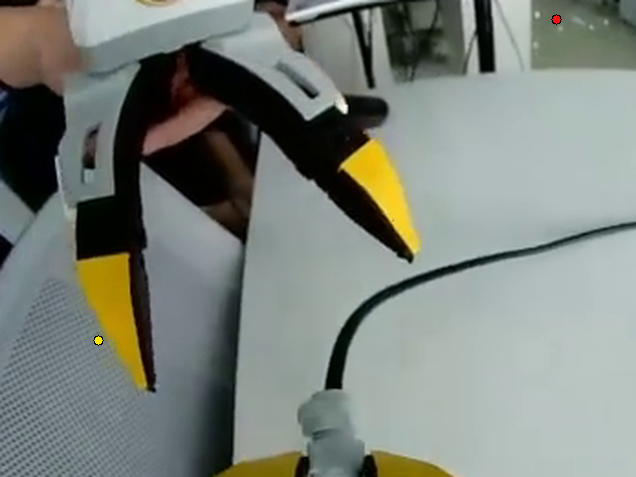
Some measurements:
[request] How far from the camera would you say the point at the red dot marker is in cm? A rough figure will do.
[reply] approximately 259 cm
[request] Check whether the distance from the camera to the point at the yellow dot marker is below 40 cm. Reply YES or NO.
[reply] YES
